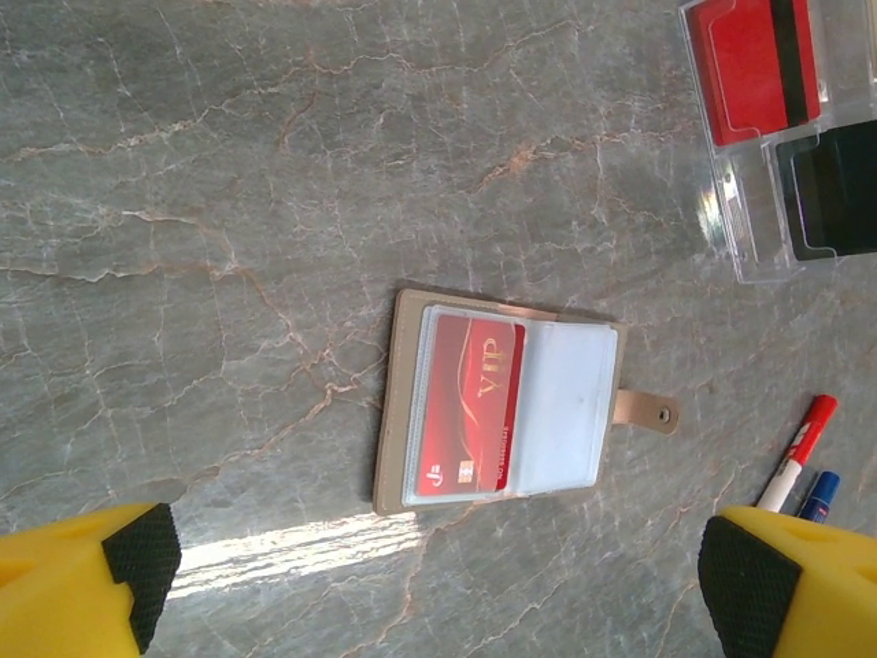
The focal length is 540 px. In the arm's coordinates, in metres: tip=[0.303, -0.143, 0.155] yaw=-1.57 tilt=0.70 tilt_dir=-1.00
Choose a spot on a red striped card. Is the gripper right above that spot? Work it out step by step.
Red striped card: at (751, 62)
Spot straight below the gripper: (231, 393)
Gap right in the image: about 0.313 m
Gap up in the image: about 0.175 m
Image right, in the arm's axes = (cos(yaw), sin(yaw)) = (cos(-1.57), sin(-1.57)) = (0.001, -1.000)
Image up, in the arm's axes = (-sin(yaw), cos(yaw)) = (1.000, 0.001)
Move = gap right * image right + gap up * image up = 0.313 * (0.001, -1.000) + 0.175 * (1.000, 0.001) = (0.175, -0.313) m
Goal = tip + move = (0.303, -0.143) + (0.175, -0.313) = (0.478, -0.456) m
Distance to move = sqrt(0.175^2 + (-0.313)^2) = 0.359 m
Lined up (within 0.02 m)? 0.359 >= 0.02, so no
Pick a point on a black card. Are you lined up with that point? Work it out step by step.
Black card: at (836, 185)
Spot straight below the gripper: (231, 393)
Gap right in the image: about 0.375 m
Gap up in the image: about 0.100 m
Image right, in the arm's axes = (cos(yaw), sin(yaw)) = (cos(-1.57), sin(-1.57)) = (0.001, -1.000)
Image up, in the arm's axes = (-sin(yaw), cos(yaw)) = (1.000, 0.001)
Move = gap right * image right + gap up * image up = 0.375 * (0.001, -1.000) + 0.100 * (1.000, 0.001) = (0.100, -0.375) m
Goal = tip + move = (0.303, -0.143) + (0.100, -0.375) = (0.403, -0.518) m
Distance to move = sqrt(0.100^2 + (-0.375)^2) = 0.388 m
Lined up (within 0.02 m)? 0.388 >= 0.02, so no
